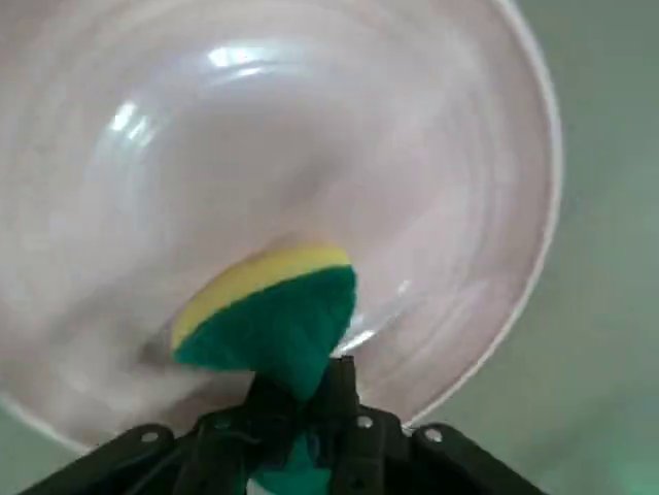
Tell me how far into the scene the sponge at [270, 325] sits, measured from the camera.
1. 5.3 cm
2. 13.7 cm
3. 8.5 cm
2
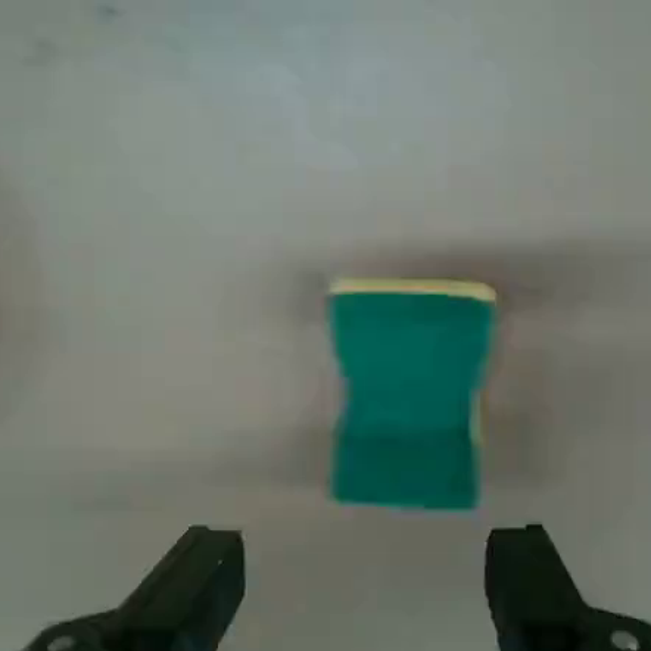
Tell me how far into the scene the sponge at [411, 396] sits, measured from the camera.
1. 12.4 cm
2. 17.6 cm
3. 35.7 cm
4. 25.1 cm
4
